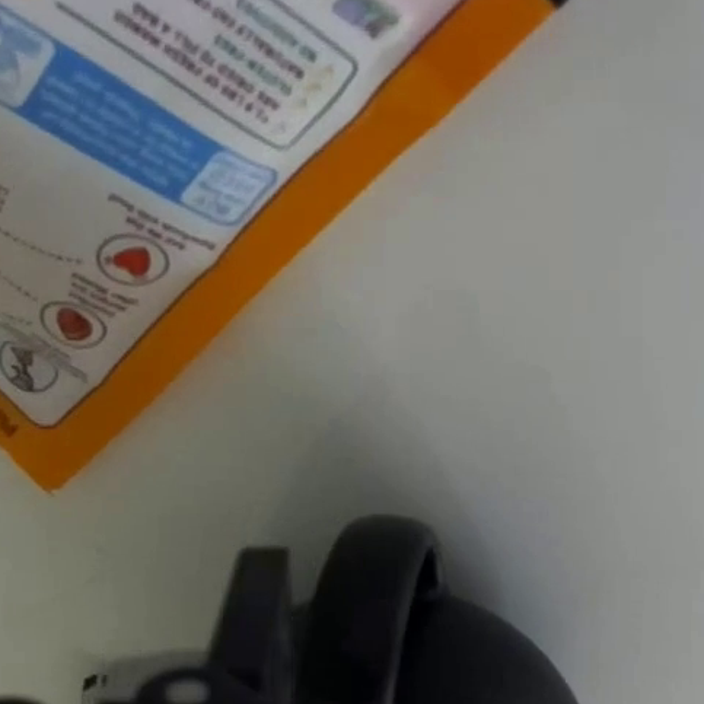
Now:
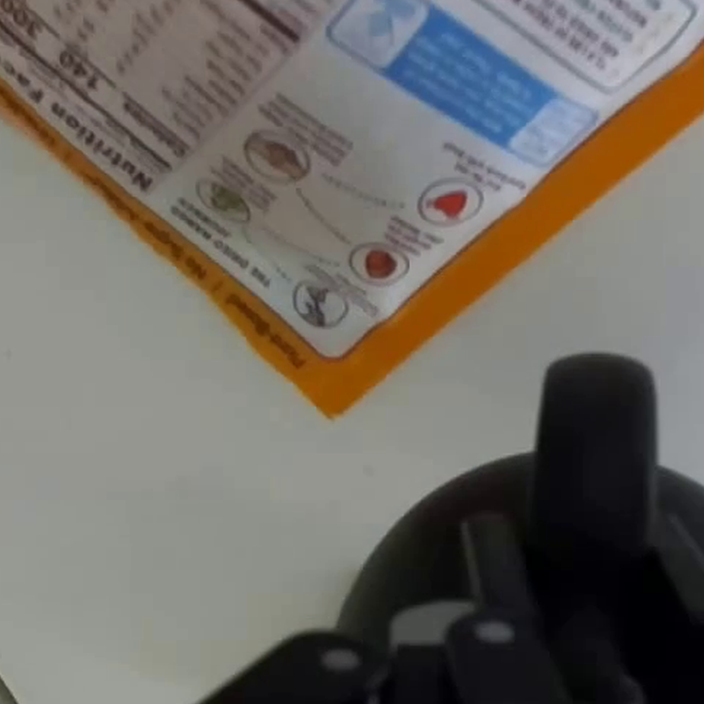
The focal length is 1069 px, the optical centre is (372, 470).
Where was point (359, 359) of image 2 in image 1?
[73, 428]
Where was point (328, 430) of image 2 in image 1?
[49, 506]
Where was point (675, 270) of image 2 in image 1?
[391, 346]
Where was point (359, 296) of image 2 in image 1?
[63, 359]
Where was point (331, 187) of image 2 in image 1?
[0, 237]
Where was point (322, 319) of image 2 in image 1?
[31, 384]
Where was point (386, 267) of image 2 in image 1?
[82, 328]
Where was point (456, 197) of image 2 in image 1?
[138, 255]
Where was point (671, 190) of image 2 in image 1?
[375, 259]
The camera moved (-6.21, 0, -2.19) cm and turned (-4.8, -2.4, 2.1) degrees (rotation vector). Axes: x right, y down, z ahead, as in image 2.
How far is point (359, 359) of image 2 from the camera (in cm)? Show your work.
Match in image 1: (73, 428)
Lens distortion: small
Without the rotation = (73, 428) rotated by (4.8, 2.4, -2.1) degrees = (116, 349)
Shift in x = 116 - 359 = -243 px
Pixels from centre = 116 - 372 = -256 px
Depth = (focal length * move right - pixels from centre * move ahead) / shift = (1069 * (-6.21) - (-256) * (-2.19)) / (-243) = (-6638.49 - 560.64) / (-243) = -7199.13 / (-243) = 29.6 cm
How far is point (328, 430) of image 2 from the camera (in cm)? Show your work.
Match in image 1: (49, 506)
Lens distortion: small
Without the rotation = (49, 506) rotated by (4.8, 2.4, -2.1) degrees = (97, 427)
Shift in x = 97 - 328 = -231 px
Pixels from centre = 97 - 372 = -275 px
Depth = (focal length * move right - pixels from centre * move ahead) / shift = (1069 * (-6.21) - (-275) * (-2.19)) / (-231) = (-6638.49 - 602.25) / (-231) = -7240.74 / (-231) = 31.3 cm
